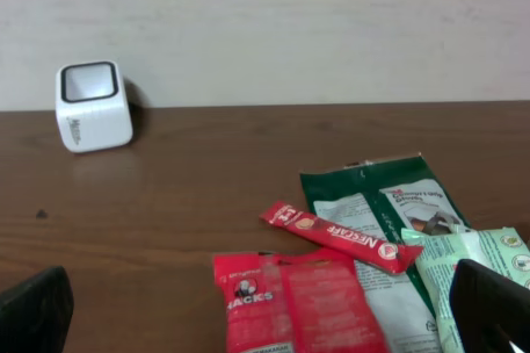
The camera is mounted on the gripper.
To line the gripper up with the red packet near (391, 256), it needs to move 10.3 cm right.
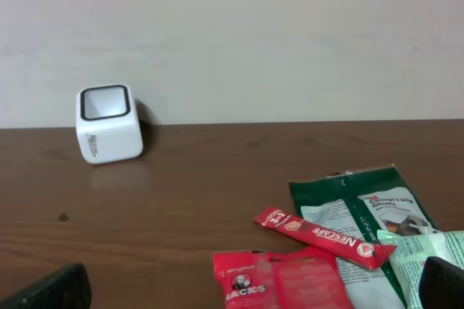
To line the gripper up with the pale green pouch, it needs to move 17.1 cm right.
